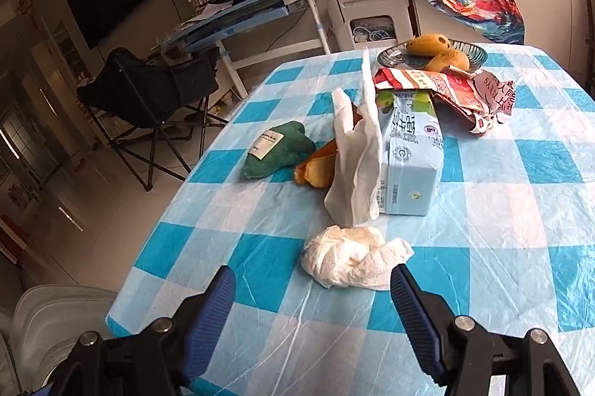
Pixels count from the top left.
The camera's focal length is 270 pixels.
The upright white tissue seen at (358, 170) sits 15.5 cm from the camera.
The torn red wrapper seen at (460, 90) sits 21.5 cm from the camera.
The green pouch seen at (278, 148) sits 23.8 cm from the camera.
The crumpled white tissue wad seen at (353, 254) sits 14.9 cm from the camera.
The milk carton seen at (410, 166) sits 14.4 cm from the camera.
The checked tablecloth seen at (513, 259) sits 12.7 cm from the camera.
